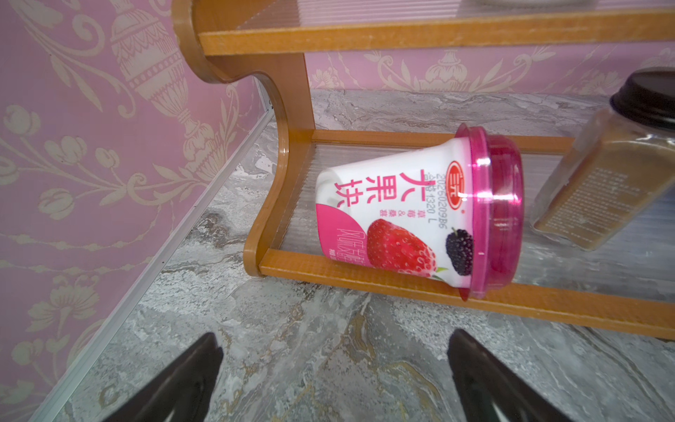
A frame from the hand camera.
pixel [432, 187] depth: 13 centimetres
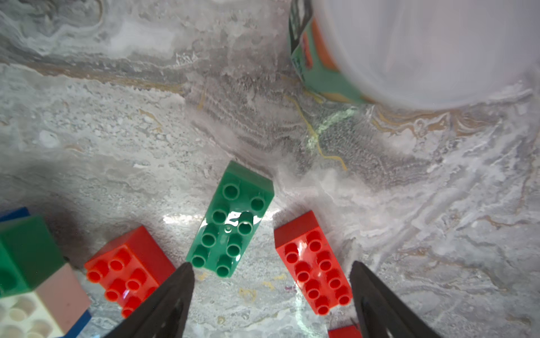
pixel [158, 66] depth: 11 centimetres
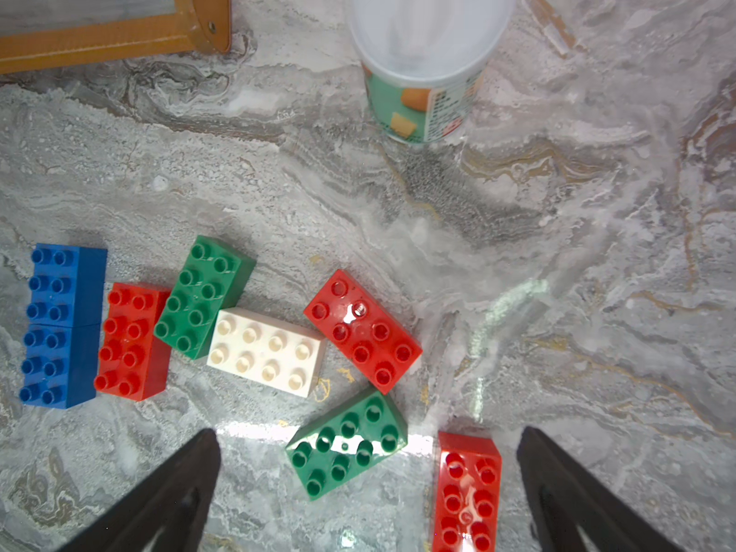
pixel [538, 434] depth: 9 centimetres
